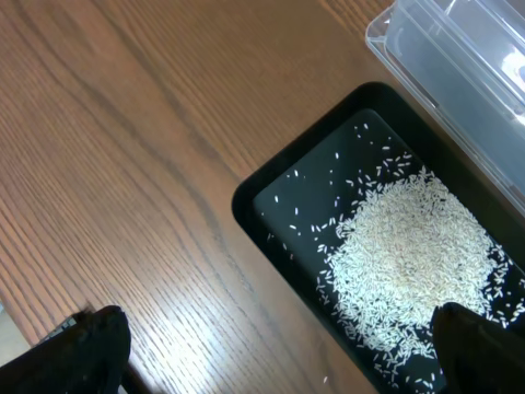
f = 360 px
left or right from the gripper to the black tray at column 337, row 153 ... Right.
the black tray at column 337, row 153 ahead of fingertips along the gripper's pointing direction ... 0.267 meters.
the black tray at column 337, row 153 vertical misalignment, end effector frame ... Down: 0.045 meters.
